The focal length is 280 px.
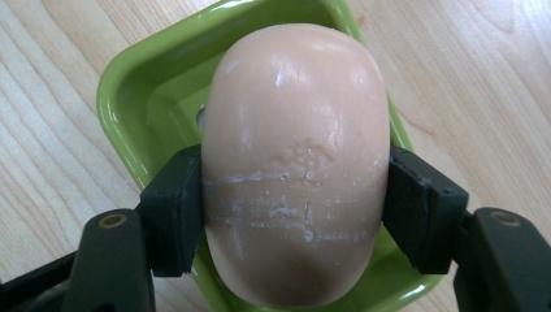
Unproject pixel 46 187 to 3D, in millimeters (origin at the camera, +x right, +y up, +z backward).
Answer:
(-102, -14, -125)

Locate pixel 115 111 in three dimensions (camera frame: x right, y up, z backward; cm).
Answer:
(-5.2, 1.5, -9.2)

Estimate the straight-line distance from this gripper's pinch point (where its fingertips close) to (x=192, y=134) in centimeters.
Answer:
4.9

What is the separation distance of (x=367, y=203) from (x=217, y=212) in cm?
3.9

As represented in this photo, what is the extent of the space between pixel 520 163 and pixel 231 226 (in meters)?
0.16

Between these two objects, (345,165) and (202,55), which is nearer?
(345,165)

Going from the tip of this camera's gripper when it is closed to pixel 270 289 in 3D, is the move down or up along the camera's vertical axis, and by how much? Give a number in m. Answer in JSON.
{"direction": "down", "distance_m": 0.030}

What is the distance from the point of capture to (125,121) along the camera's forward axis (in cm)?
9.6

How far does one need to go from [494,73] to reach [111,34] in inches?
7.26

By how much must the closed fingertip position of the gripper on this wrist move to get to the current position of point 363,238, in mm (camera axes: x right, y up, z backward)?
(15, -16, 37)

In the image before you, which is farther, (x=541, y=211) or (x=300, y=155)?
(x=541, y=211)

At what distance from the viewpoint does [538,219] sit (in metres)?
0.15

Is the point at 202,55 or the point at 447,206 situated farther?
the point at 202,55

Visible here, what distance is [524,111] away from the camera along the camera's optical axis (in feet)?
0.47

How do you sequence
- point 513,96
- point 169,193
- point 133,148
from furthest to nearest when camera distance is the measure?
point 513,96
point 133,148
point 169,193

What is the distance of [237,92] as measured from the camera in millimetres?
69

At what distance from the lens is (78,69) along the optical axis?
0.404 feet

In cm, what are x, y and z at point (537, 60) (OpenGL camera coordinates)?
(13.4, 4.9, -14.4)

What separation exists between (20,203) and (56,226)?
1.8cm

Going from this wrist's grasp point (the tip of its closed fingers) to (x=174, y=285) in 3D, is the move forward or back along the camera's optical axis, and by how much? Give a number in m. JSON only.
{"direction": "forward", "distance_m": 0.021}

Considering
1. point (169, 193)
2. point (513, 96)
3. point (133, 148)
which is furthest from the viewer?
point (513, 96)

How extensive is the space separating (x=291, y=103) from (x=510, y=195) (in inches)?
5.82

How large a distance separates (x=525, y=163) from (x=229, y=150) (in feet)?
0.53

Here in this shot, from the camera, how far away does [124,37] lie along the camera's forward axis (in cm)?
12.4

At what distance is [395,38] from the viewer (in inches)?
5.35

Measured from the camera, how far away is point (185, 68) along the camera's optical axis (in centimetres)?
10.8

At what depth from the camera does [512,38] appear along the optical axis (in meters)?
0.14
